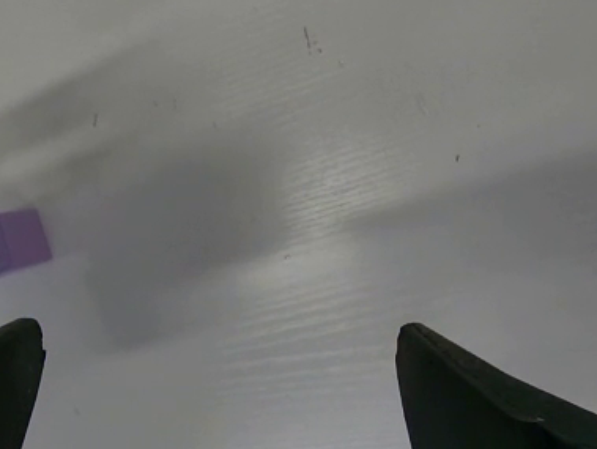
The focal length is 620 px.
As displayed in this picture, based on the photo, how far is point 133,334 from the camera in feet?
1.04

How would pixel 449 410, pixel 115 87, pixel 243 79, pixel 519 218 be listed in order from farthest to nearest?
1. pixel 115 87
2. pixel 243 79
3. pixel 519 218
4. pixel 449 410

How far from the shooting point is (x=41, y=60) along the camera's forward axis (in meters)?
0.32

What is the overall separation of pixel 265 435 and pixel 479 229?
14.1cm

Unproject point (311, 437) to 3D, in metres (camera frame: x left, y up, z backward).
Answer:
(-0.006, -0.101, -0.291)

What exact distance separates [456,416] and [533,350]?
16.2 cm

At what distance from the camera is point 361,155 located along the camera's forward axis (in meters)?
0.27

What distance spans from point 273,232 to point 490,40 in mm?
119

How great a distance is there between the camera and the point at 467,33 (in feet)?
0.83

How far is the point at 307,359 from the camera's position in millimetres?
287

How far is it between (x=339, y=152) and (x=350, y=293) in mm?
63

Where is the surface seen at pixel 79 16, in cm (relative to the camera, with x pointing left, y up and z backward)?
(11.0, 10.4, -30.5)

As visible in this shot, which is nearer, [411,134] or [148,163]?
[411,134]

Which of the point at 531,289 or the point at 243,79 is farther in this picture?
the point at 243,79

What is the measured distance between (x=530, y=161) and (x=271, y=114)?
0.11m

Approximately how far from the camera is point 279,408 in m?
0.29

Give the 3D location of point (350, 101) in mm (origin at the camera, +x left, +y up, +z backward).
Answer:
(-21, 52, -269)

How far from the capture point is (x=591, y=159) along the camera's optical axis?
243 mm

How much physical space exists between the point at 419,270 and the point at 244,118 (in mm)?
103

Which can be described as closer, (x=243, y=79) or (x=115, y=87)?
(x=243, y=79)

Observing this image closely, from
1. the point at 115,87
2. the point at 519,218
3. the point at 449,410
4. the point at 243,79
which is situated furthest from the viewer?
the point at 115,87

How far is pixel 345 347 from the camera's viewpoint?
0.28m

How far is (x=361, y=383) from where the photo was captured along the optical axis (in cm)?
28.0
